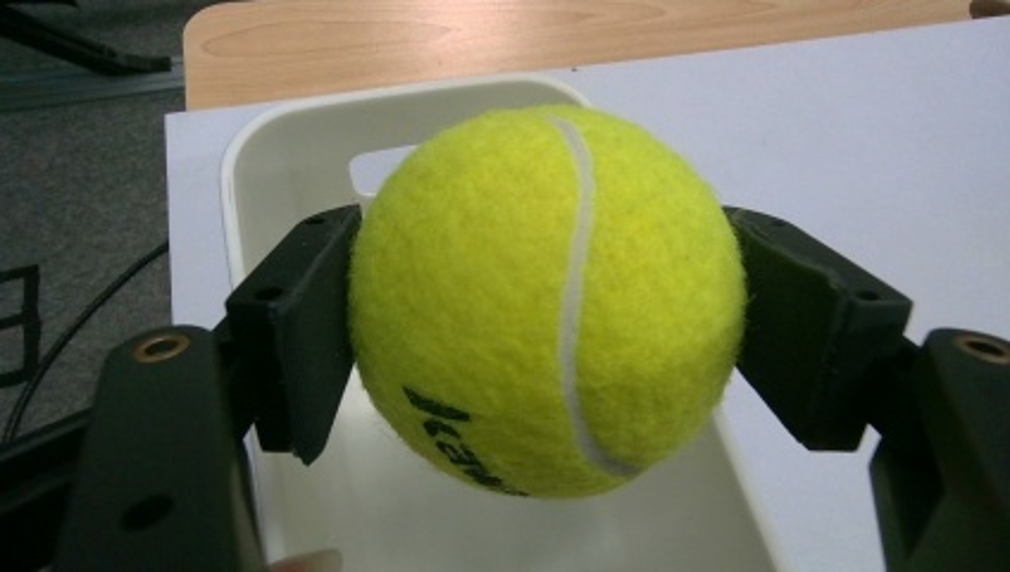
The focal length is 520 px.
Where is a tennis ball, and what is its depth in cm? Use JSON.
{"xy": [549, 291], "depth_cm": 5.8}
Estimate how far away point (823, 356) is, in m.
0.074
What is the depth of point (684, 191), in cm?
6.6
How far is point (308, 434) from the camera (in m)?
0.075
